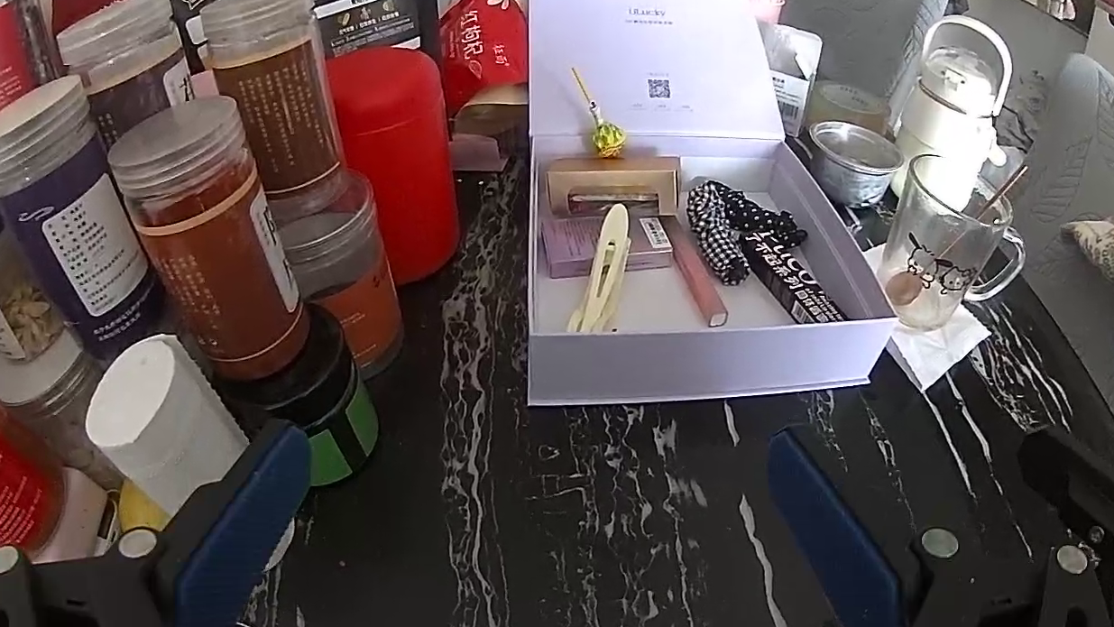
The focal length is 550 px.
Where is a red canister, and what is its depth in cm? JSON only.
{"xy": [388, 98], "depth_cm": 31.1}
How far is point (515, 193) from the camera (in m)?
0.481
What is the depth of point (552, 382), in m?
0.300
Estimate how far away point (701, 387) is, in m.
0.305
